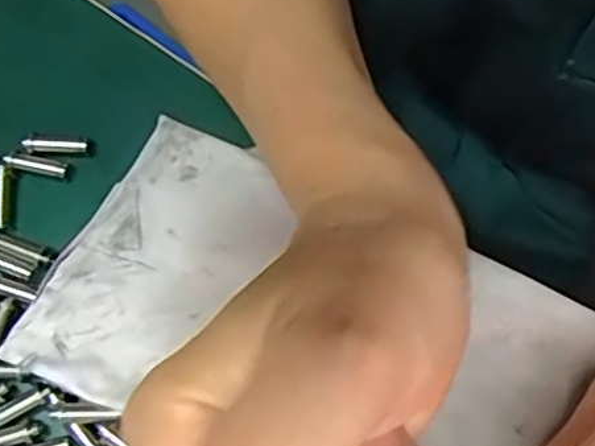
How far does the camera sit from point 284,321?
5.31 inches

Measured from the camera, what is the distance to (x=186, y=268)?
9.52 inches

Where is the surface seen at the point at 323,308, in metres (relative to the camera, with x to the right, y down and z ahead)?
(0.005, 0.015, 0.134)

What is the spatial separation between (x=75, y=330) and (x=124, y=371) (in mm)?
20

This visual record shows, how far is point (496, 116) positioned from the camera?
0.287 m

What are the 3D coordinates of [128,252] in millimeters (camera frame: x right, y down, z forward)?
(-51, 9, 242)

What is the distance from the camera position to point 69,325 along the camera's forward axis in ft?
0.778

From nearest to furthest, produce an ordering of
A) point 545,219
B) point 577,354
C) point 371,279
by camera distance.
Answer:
point 371,279 → point 577,354 → point 545,219

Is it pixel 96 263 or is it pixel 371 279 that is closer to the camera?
pixel 371 279

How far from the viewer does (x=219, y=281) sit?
24.1 centimetres

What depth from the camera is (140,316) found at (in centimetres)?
23.9

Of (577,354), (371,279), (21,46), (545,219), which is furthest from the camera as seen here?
(545,219)

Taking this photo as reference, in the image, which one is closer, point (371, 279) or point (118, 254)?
point (371, 279)

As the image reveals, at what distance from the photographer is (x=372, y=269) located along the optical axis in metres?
0.143

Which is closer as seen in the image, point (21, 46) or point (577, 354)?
point (577, 354)

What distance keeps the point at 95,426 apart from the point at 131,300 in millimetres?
38

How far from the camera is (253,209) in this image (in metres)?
0.244

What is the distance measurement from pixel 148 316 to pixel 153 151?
5.2cm

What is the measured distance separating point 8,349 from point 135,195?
0.058 metres

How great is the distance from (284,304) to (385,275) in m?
0.020

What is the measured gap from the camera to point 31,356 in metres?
0.232

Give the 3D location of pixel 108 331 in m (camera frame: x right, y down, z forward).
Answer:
(-0.057, 0.033, 0.238)

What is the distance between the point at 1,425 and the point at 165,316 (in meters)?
0.057
